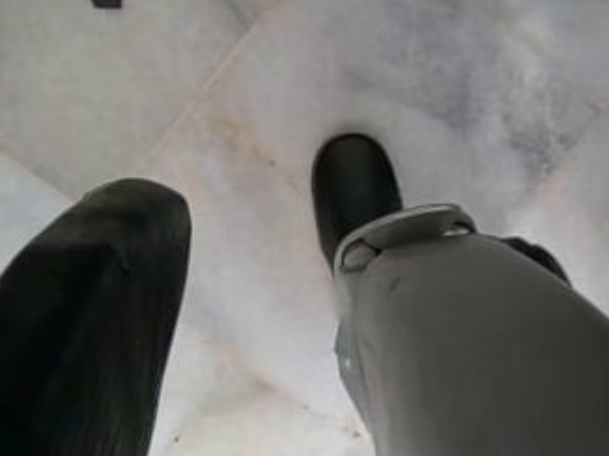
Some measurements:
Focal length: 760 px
How far back from the lens is the point at [441, 19]? No need to be exact.
Around 58 centimeters.
Along the viewing direction, how far away is the point at [159, 77]? No need to be exact.
About 59 centimeters.
I'm wondering how far the point at [159, 77] is from the point at [266, 447]. No need to be exact.
approx 31 centimeters
How far into the scene is the point at [189, 113], counting from the camera? No need to be exact.
It's about 60 centimeters away.
Find the depth of the point at [303, 253]. No need to be exact.
62 centimeters or so.
Estimate the true distance between the point at [251, 453] and the point at [303, 253]. No need to be exact.
17 centimeters
What's the range from the camera to the point at [251, 453]? No need to be exact.
Roughly 65 centimeters.
